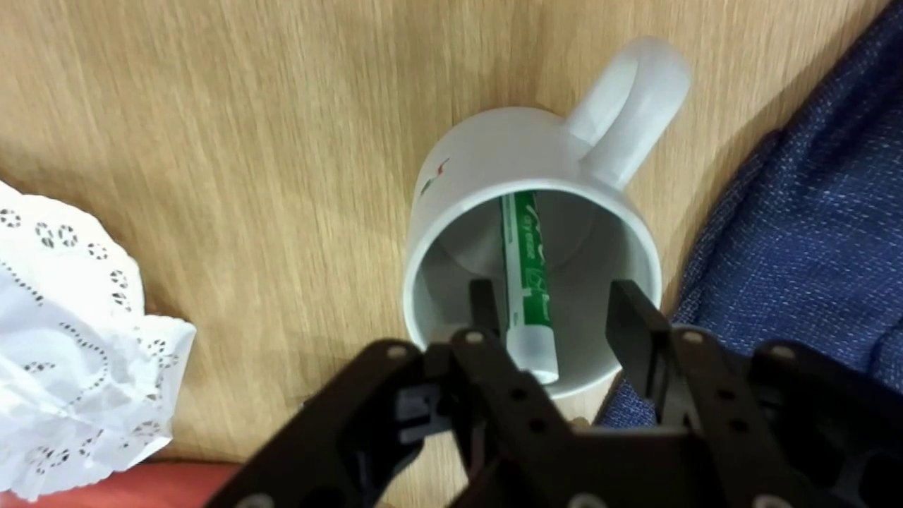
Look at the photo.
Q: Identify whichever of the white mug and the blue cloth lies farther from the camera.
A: That would be the blue cloth.
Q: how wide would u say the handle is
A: About 4.9 cm.
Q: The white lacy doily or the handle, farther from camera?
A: The white lacy doily is farther.
